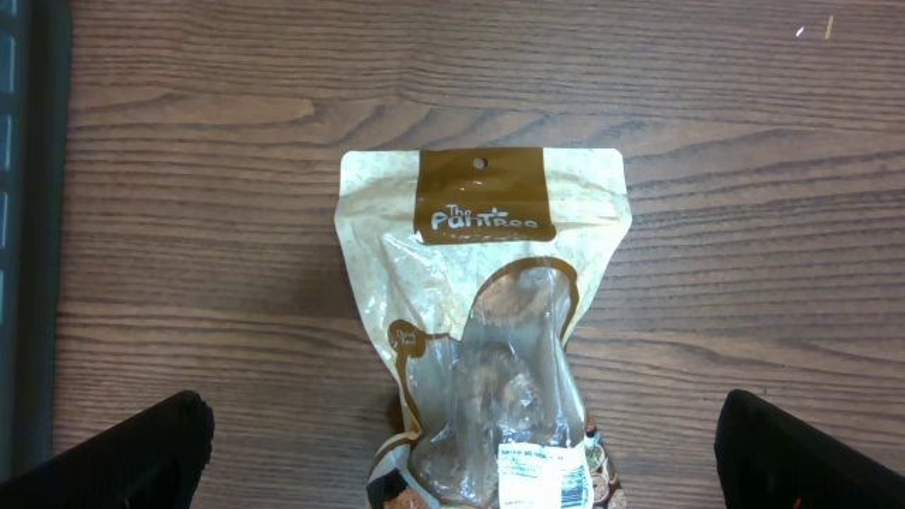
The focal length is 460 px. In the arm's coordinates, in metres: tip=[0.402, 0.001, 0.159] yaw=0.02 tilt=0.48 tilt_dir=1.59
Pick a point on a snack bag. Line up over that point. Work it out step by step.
Snack bag: at (482, 231)
Spot straight below the gripper: (451, 328)
Error right in the picture ≈ 0.015 m
Error up in the picture ≈ 0.049 m
Picture right, in the arm's axes = (cos(yaw), sin(yaw)) = (cos(0.02), sin(0.02)) = (1.000, 0.020)
Picture up, in the arm's axes = (-sin(yaw), cos(yaw)) = (-0.020, 1.000)
Move = error right × picture right + error up × picture up = 0.015 × (1.000, 0.020) + 0.049 × (-0.020, 1.000) = (0.014, 0.049) m
New position = tip + move = (0.402, 0.001) + (0.014, 0.049) = (0.416, 0.050) m
Distance to move = √(0.014² + 0.049²) = 0.051 m
Lined up to begin with (within 0.02 m)? 0.051 ≥ 0.02, so no
